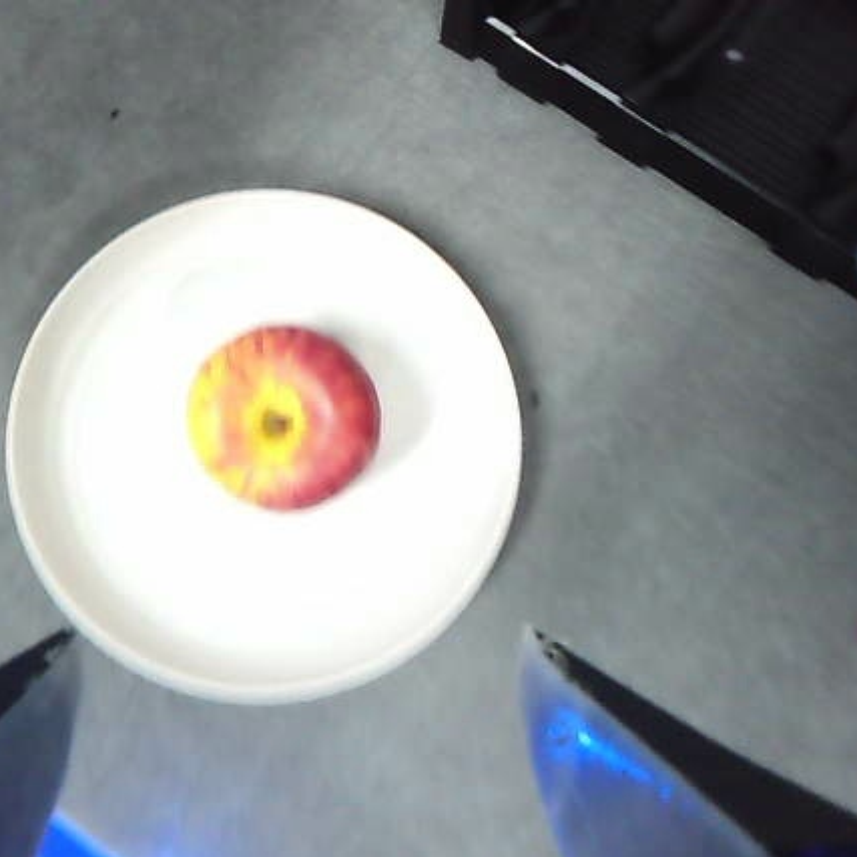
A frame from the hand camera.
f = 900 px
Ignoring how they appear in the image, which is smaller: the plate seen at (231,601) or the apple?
apple
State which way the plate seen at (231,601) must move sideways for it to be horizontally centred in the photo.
right
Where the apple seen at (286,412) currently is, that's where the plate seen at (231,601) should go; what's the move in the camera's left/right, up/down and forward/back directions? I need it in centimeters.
right 2.3, up 7.2, back 4.6
